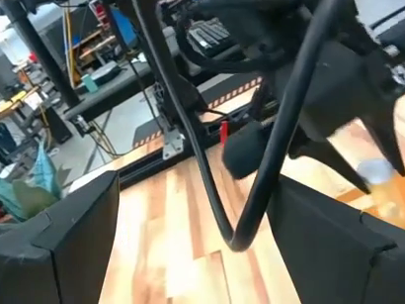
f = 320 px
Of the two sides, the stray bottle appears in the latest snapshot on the right.
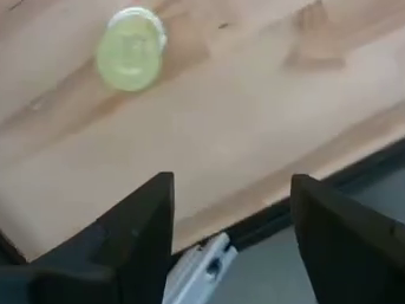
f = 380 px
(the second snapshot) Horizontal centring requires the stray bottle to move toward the right.
